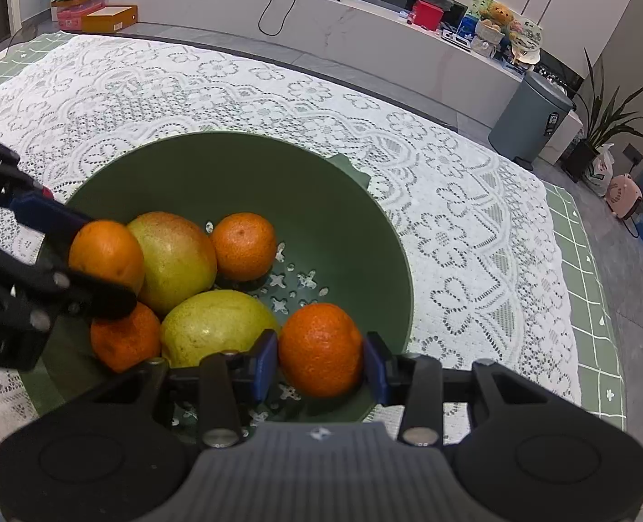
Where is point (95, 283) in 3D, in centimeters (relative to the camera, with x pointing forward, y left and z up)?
(11.6, 9.1, -0.9)

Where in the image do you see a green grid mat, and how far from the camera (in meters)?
(595, 307), 0.327 meters

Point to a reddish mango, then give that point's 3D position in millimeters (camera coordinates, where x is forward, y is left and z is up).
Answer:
[176, 257], at (180, 82, 2)

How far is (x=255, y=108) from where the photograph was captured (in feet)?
1.23

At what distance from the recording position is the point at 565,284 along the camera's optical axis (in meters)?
0.34

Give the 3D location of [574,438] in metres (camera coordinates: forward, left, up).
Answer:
(0.046, -0.050, -0.035)

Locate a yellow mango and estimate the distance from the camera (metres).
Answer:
[217,325], 0.159 metres

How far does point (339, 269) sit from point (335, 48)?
156.2cm

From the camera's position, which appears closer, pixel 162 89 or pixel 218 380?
pixel 218 380

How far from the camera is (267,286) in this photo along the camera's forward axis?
24.7 cm

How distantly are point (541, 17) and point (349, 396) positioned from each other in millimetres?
1957

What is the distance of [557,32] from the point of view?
3.720 feet

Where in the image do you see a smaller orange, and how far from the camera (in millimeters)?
(321, 351), 134 millimeters

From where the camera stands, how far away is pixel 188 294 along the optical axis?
18.5cm

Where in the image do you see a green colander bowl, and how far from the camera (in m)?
(235, 170), 0.225 m

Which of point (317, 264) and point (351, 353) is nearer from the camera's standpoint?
point (351, 353)

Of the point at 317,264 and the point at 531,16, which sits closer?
the point at 317,264

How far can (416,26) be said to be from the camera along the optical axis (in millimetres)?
1275

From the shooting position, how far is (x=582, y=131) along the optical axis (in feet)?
4.49

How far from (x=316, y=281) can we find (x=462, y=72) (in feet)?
5.07

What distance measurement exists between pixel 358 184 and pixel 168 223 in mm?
117

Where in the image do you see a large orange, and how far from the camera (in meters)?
(108, 252), 0.136 meters

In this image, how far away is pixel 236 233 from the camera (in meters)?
0.22
